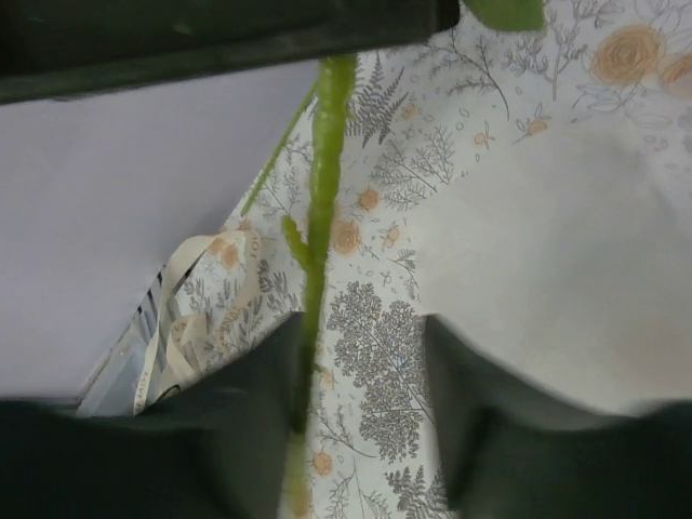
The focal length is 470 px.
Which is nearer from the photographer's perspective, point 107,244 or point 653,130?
point 653,130

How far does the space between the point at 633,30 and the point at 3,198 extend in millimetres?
553

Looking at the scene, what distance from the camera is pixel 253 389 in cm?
8.5

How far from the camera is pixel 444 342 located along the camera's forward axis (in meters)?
0.119

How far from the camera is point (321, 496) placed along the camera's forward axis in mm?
370

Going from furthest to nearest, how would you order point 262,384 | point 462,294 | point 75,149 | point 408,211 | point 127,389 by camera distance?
point 127,389
point 75,149
point 408,211
point 462,294
point 262,384

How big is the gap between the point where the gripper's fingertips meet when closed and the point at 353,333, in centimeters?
23.8

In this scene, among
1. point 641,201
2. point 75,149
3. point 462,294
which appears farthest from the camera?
point 75,149

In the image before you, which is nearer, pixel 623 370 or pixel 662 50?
pixel 623 370

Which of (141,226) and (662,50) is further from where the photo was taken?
(141,226)

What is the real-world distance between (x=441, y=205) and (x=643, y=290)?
149mm

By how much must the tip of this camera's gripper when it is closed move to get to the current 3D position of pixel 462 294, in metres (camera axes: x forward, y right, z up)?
(0.175, 0.076, -0.005)

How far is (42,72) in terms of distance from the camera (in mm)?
72

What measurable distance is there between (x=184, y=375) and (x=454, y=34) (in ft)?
1.457

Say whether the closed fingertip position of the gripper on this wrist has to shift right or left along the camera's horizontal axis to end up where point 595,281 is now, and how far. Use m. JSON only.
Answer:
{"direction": "right", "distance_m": 0.141}

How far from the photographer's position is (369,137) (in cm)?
41.7

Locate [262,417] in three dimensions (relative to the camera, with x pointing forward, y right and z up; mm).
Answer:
(80, -14, -27)

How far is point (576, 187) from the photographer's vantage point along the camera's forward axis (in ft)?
0.938

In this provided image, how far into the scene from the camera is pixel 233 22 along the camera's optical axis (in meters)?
0.070

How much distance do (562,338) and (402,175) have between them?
0.180 m

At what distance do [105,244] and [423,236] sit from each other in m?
0.396

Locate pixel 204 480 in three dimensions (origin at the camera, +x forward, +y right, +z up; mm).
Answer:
(55, -17, -26)

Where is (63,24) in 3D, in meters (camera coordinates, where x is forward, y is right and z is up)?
(0.072, -0.043, 0.035)

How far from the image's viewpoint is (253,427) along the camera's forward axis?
0.075 m

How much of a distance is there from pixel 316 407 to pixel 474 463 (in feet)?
1.120

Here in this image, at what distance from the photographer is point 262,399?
8.3cm

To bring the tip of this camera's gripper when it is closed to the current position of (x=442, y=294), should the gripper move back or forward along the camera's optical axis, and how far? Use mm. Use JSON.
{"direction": "forward", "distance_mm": 185}
